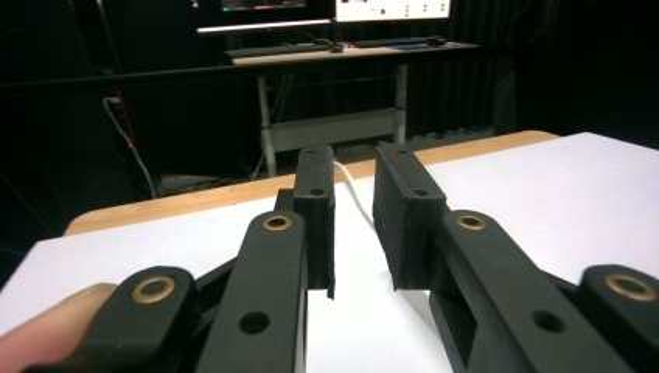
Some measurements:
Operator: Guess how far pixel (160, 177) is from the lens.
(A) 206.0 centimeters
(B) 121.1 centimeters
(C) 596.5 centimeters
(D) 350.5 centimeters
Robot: A
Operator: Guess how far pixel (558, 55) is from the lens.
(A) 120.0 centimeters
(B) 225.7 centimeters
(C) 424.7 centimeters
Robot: A
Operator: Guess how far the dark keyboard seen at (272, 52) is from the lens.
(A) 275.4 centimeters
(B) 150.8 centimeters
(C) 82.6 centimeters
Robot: B
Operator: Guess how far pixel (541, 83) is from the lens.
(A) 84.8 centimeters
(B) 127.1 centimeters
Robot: B
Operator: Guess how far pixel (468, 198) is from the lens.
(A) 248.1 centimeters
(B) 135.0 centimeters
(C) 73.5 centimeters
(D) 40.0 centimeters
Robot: D
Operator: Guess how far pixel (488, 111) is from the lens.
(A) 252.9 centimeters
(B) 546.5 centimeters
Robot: A
